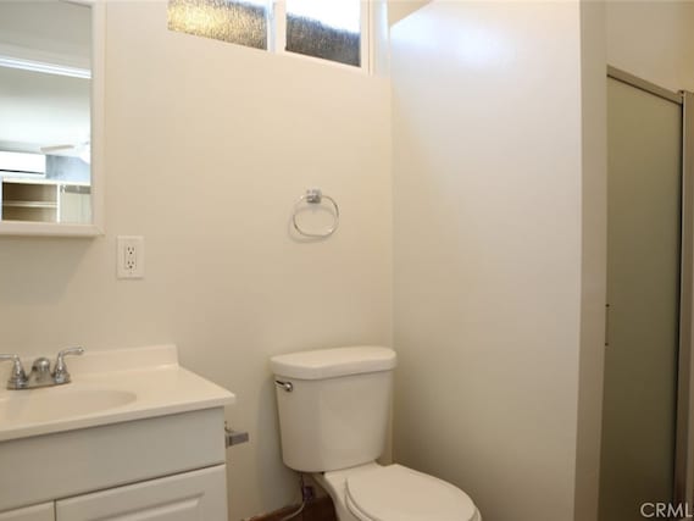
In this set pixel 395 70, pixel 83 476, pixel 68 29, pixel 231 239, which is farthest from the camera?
pixel 395 70

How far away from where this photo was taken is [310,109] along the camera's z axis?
6.14ft

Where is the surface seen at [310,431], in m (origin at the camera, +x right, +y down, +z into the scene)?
(-0.12, 0.58, 1.66)

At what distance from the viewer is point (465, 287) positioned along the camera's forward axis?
1.72 m

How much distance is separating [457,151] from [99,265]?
1.24m

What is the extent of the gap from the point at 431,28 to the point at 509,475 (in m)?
1.59

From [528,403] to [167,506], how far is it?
1.05m

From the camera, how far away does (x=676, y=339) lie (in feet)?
6.65

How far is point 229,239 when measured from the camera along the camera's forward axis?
1.69 m

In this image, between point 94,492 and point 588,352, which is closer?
point 94,492

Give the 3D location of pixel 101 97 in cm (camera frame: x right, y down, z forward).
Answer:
(-70, -47, 139)

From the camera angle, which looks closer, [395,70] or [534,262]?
[534,262]

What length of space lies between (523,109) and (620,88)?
20.5 inches

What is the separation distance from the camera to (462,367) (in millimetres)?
1724

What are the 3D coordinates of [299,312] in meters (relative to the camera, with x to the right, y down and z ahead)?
(-0.18, 0.20, 1.85)

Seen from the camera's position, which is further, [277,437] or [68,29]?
[277,437]

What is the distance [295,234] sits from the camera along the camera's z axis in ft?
6.03

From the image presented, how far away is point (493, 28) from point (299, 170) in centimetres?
82

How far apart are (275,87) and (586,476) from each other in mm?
1617

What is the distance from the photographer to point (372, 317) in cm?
203

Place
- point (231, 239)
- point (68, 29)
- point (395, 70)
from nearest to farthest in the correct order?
point (68, 29) < point (231, 239) < point (395, 70)

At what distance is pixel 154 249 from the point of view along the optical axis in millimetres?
1550

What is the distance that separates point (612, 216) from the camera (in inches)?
69.4
